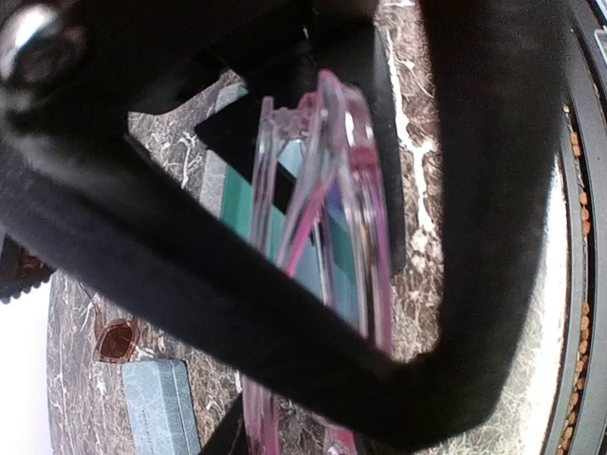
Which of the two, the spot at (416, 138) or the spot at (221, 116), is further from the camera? Of the spot at (416, 138) and the spot at (221, 116), the camera is farther from the spot at (416, 138).
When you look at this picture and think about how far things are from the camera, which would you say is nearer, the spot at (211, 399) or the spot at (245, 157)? Of the spot at (211, 399) and the spot at (245, 157), the lower depth value goes to the spot at (245, 157).
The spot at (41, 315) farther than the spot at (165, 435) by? The spot at (41, 315) sits deeper in the scene than the spot at (165, 435), by 0.253 m.
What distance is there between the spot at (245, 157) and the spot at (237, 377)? Measured in 3D, the distance from the spot at (245, 157) to the spot at (237, 377) is 0.203 m.
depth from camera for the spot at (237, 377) The distance from the camera to the spot at (237, 377) is 0.242 m.
